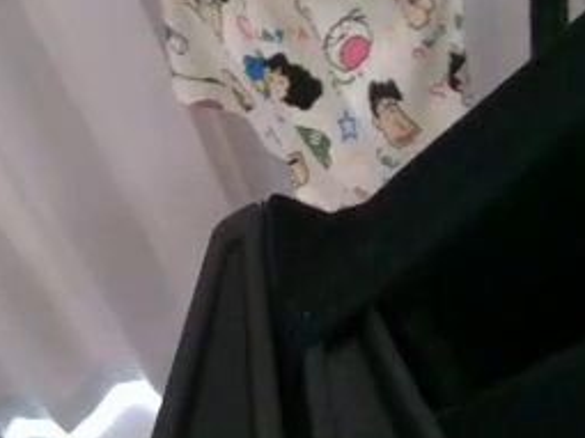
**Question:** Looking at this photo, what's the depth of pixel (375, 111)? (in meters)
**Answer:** about 0.582 m

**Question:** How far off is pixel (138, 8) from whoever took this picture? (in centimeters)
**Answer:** about 104.8 cm

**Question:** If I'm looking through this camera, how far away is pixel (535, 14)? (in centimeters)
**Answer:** about 80.3 cm

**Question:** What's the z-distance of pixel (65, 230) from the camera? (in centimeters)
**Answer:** about 116.5 cm

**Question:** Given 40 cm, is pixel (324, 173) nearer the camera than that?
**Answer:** no

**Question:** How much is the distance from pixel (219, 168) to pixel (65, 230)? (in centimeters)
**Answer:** about 27.3 cm

